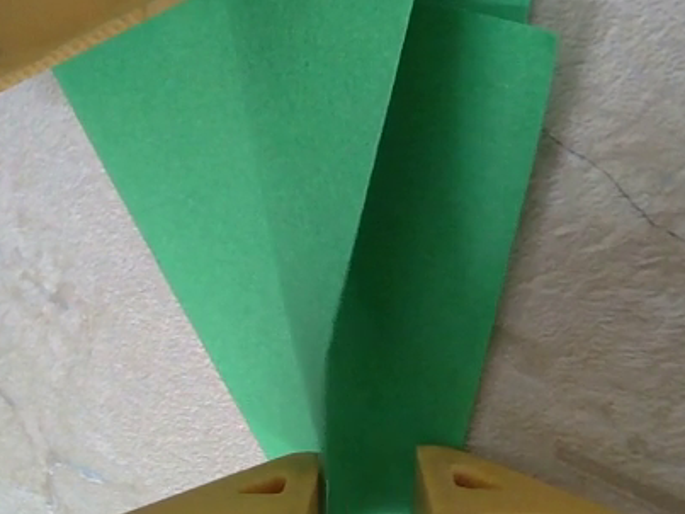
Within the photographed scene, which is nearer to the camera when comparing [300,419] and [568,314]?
[568,314]

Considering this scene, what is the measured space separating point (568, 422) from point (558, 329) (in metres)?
0.012

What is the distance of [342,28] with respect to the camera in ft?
0.245

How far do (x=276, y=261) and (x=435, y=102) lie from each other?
1.34 inches

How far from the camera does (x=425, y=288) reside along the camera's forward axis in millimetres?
81

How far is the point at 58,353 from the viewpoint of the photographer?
14.1 cm

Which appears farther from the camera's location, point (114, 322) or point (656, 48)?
point (114, 322)

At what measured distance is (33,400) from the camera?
15.3 cm

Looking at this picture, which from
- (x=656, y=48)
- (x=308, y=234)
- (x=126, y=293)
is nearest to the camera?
(x=656, y=48)

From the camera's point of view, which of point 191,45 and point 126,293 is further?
point 126,293

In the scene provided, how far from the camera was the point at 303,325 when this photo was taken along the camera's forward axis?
3.72 inches

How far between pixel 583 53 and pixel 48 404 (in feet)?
0.436

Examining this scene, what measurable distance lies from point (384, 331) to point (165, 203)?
42 mm

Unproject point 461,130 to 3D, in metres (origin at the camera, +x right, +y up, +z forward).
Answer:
(0.013, 0.014, 0.072)

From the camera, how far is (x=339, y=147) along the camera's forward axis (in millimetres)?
81

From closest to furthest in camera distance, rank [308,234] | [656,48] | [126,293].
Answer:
1. [656,48]
2. [308,234]
3. [126,293]

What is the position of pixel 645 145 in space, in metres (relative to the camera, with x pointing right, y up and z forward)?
(0.031, 0.011, 0.066)

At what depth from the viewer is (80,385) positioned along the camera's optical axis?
0.460ft

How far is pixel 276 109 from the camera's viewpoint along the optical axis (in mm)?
85

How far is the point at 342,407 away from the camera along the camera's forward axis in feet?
0.306

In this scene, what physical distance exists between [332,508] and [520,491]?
1.20 inches

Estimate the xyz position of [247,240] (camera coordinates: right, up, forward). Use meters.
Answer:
(-0.014, 0.002, 0.097)
